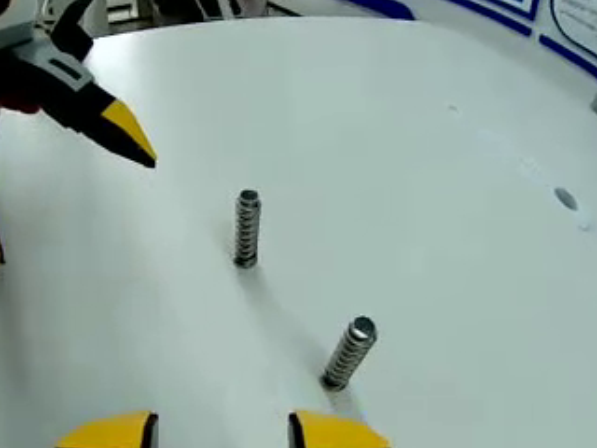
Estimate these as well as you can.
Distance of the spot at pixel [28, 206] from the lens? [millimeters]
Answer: 280 mm
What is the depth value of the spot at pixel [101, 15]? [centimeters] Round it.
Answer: 193 cm
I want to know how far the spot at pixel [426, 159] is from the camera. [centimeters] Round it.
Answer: 41 cm
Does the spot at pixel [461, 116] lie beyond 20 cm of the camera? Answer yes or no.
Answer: Yes
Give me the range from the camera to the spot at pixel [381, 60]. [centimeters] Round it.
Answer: 65 cm
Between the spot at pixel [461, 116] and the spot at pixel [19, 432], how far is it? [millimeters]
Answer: 596 mm
